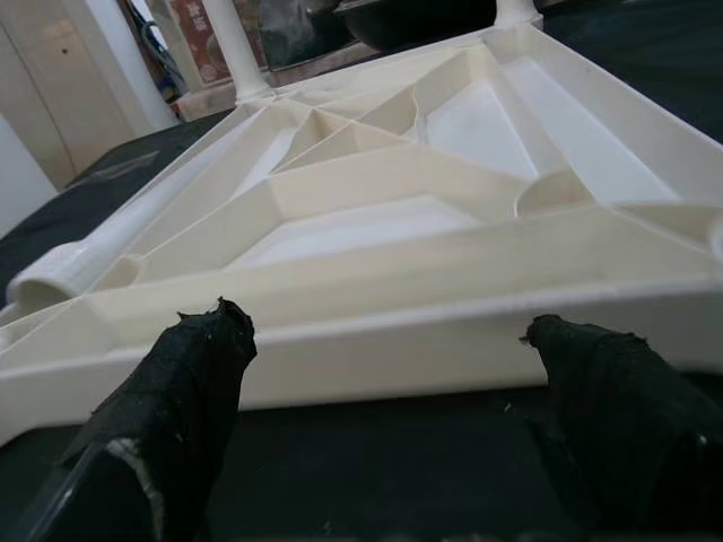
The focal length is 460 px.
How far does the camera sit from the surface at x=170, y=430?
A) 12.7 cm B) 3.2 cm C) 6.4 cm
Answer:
C)
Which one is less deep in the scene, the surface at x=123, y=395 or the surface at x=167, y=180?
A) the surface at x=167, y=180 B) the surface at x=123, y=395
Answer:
B)
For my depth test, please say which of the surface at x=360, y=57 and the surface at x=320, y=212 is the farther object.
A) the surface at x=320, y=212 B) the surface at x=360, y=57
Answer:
B)
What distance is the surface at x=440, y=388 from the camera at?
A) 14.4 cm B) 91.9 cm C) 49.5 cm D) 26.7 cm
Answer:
A)
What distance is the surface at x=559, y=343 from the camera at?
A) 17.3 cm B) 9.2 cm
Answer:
B)
